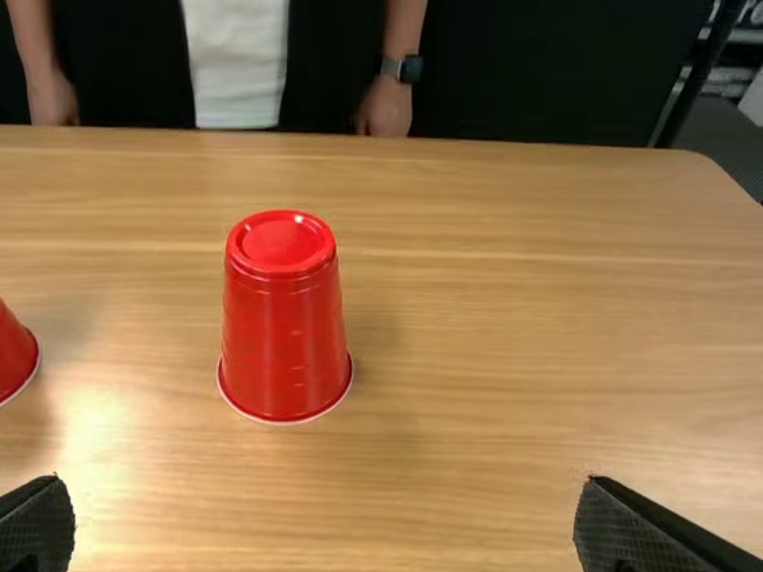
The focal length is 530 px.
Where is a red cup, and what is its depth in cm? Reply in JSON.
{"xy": [286, 361], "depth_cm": 31.5}
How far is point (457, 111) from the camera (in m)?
0.882
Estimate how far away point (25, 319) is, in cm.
40.7
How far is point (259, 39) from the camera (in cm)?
60.5
